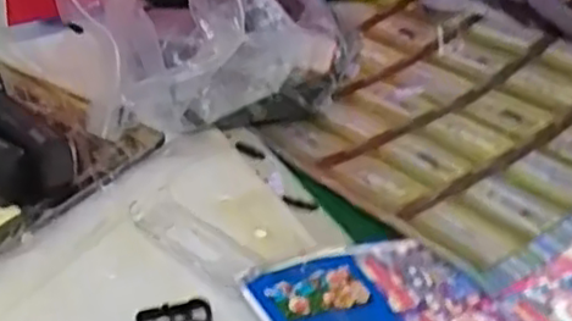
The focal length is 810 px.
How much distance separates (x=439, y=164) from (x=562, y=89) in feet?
0.722

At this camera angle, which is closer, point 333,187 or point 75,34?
point 333,187

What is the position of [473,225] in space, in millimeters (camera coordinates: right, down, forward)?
(149, 52, 675)

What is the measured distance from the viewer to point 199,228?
1.950 ft

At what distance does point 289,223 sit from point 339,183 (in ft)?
0.276

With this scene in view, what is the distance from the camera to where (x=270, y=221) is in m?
0.623

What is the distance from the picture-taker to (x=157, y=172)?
0.644m

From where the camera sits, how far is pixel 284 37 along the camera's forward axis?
708 millimetres

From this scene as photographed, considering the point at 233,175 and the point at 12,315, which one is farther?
the point at 233,175

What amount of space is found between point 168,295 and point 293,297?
0.276 ft

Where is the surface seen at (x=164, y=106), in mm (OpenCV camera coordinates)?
(-98, -43, 640)

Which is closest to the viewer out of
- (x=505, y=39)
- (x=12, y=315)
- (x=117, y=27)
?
(x=12, y=315)

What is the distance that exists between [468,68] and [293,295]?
1.502 ft

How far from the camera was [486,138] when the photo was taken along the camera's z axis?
80.5cm

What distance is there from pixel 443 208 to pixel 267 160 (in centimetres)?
15.0

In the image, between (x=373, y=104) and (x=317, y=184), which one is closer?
(x=317, y=184)

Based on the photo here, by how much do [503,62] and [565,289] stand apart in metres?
0.354

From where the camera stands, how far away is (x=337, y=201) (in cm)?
67.0

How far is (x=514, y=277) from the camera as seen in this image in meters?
0.630

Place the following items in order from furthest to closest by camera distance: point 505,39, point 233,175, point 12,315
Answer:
point 505,39 → point 233,175 → point 12,315

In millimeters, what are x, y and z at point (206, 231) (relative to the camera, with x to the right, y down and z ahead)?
(-59, 52, 595)

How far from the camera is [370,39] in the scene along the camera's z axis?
3.242 feet

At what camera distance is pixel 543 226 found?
27.19 inches
